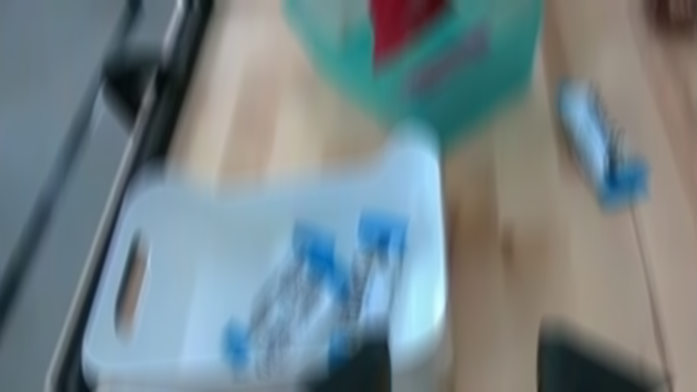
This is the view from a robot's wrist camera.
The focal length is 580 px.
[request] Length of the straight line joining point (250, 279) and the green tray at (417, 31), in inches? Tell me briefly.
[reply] It's about 8.6 inches.
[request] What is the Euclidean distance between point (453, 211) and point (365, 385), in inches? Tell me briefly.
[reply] ~12.9 inches
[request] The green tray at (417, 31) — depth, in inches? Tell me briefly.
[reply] Approximately 17.3 inches.
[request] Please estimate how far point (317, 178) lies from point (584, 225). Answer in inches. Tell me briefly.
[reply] Best guess: 6.8 inches.
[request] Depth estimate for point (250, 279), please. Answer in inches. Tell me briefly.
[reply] Depth: 15.9 inches.
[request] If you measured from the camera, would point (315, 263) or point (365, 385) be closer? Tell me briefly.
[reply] Point (365, 385) sits closer.
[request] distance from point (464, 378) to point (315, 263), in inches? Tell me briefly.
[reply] Around 4.7 inches, point to point.
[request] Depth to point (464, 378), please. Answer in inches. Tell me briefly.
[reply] About 12.8 inches.
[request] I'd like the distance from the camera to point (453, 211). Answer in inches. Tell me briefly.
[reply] The camera is 15.7 inches from point (453, 211).
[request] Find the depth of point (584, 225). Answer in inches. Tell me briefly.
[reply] 14.2 inches or so.
